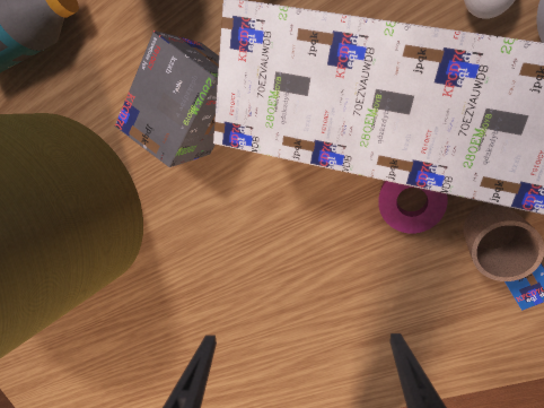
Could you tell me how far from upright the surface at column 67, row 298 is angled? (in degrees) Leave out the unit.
2
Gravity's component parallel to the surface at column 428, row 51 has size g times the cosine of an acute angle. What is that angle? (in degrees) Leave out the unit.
90
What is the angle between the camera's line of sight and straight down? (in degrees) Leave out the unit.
25
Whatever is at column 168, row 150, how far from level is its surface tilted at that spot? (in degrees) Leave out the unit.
1
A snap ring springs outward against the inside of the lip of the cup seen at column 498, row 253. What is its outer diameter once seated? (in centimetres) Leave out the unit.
5.1
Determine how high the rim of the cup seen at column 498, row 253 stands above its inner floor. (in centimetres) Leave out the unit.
6.3
